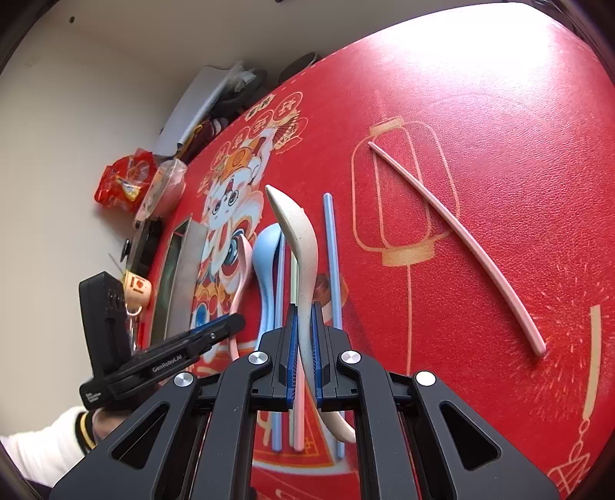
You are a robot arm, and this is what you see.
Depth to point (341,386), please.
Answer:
about 68mm
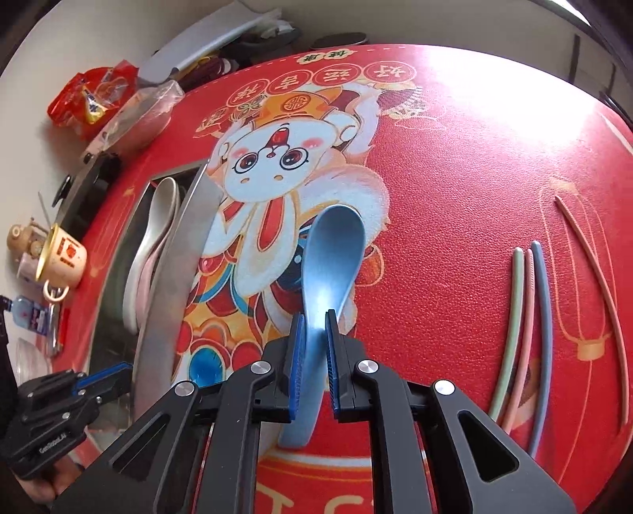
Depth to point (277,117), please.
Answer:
about 245mm
